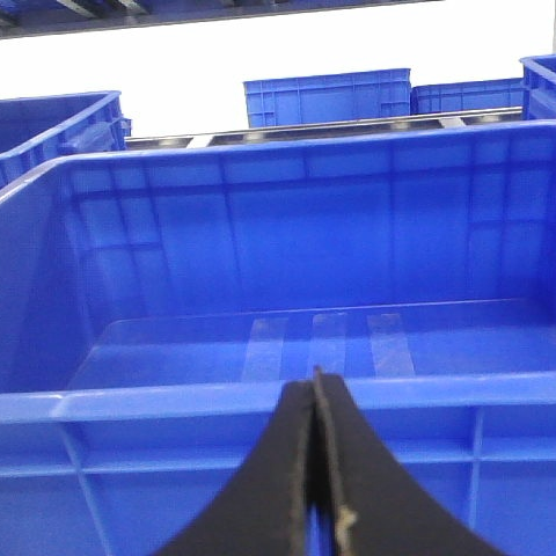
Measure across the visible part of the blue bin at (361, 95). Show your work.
Physical span: about 42.5 cm
Edges: (247, 105), (409, 91)
Span in the image = sqrt((409 - 247)^2 + (105 - 91)^2) = 163 px
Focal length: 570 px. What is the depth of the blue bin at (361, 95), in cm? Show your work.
Depth = focal length * physical span / span in the image = 570 * 42.5 / 163 = 148.6 cm
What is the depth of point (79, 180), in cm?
48.2
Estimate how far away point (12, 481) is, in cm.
20.8
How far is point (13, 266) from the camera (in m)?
0.398
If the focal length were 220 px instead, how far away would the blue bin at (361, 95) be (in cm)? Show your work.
Depth = focal length * physical span / span in the image = 220 * 42.5 / 163 = 57.4 cm
